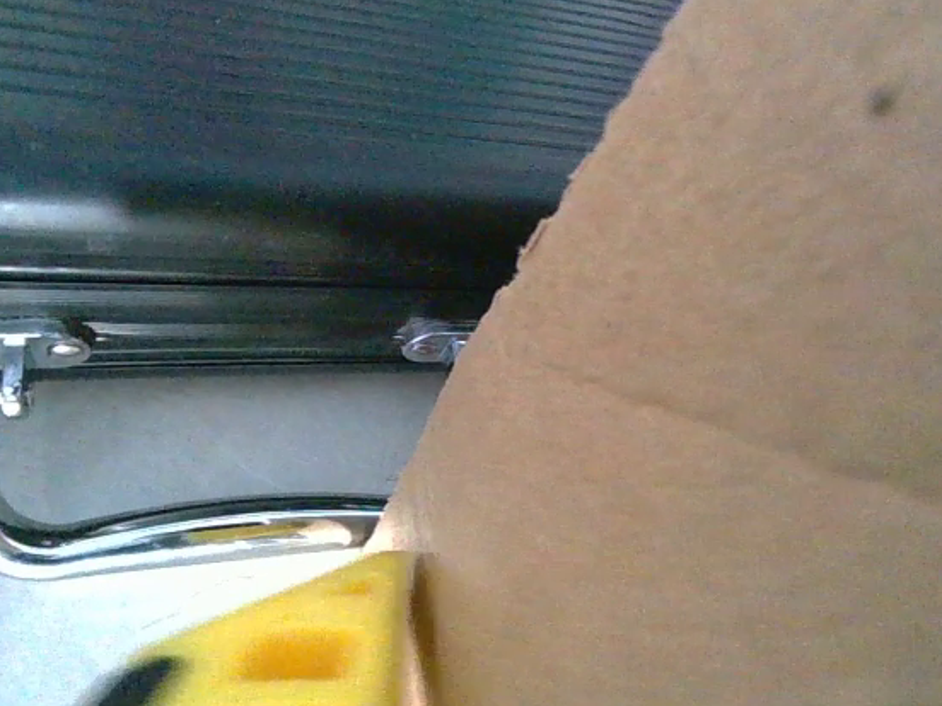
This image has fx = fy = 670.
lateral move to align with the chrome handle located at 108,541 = Left by 2.4 in
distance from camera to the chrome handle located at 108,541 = 4.7 in
